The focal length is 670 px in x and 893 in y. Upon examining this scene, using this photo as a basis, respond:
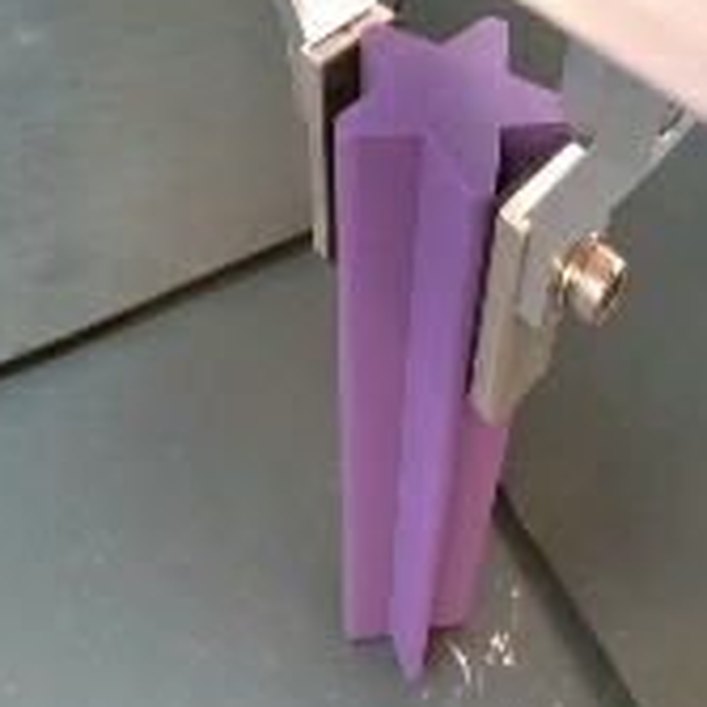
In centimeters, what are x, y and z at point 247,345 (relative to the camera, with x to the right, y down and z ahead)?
(-4.7, -0.2, 30.3)

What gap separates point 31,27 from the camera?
11.48 inches

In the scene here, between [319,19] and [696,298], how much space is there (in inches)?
5.81

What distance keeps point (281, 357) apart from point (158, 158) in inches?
3.47

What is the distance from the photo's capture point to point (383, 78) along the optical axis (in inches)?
5.27

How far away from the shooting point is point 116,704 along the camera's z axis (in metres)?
0.21

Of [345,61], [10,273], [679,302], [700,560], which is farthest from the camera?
[10,273]

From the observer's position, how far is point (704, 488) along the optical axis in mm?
200

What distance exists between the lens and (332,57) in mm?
136

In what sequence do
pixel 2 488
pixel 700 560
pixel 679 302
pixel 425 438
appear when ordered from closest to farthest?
pixel 425 438, pixel 700 560, pixel 679 302, pixel 2 488

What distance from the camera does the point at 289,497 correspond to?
0.849 feet

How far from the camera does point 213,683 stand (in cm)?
21.9

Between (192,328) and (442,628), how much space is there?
0.512ft

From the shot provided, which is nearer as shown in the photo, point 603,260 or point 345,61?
point 603,260

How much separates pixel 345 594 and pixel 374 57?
12.8 cm

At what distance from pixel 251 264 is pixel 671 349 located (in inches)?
7.74

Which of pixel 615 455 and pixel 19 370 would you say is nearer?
pixel 615 455

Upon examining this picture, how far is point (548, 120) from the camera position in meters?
0.12

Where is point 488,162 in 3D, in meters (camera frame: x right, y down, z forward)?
(0.024, -0.025, 0.119)

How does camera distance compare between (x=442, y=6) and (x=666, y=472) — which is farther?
(x=442, y=6)

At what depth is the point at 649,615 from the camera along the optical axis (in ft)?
0.66

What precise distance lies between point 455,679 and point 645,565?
69mm

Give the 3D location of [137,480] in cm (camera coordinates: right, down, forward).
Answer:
(-8.5, 3.8, 26.4)
